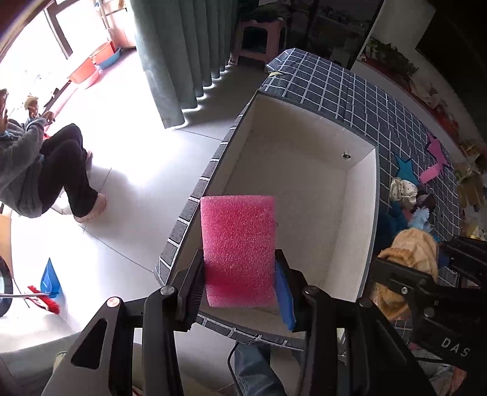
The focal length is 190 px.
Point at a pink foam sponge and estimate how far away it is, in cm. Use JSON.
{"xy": [239, 249], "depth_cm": 10.3}
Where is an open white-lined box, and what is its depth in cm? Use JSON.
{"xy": [304, 195], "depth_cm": 28.8}
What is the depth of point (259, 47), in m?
0.981
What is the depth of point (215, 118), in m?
0.995
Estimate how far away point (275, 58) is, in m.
0.505
